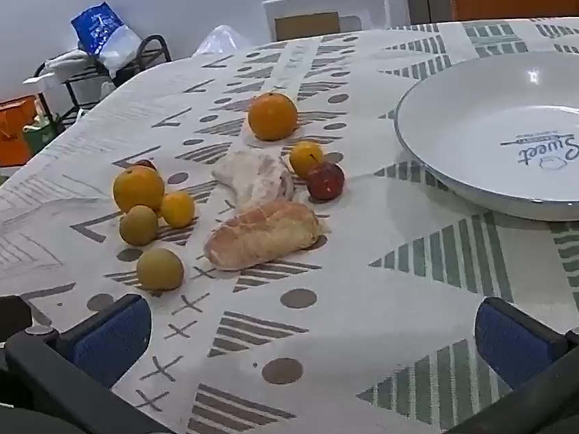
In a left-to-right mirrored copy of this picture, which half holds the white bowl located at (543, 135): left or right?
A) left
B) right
A
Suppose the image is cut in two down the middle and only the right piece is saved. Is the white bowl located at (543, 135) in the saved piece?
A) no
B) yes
B
